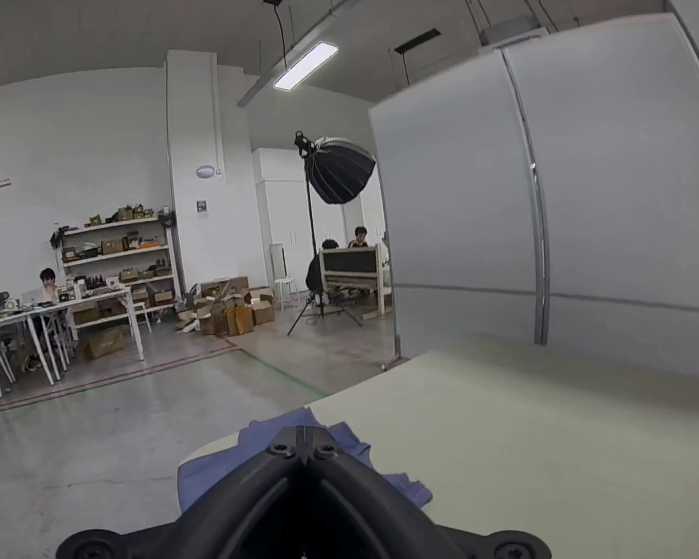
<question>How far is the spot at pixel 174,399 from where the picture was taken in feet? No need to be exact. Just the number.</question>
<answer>6</answer>
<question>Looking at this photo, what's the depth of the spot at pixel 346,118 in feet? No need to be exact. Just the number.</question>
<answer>26</answer>
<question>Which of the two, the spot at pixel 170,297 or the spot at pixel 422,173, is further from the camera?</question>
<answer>spot at pixel 170,297</answer>
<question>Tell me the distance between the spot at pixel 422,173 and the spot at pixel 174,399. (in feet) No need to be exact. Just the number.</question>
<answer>7</answer>
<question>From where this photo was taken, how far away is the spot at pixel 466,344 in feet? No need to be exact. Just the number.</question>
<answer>4</answer>
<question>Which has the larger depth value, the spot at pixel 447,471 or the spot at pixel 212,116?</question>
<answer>spot at pixel 212,116</answer>
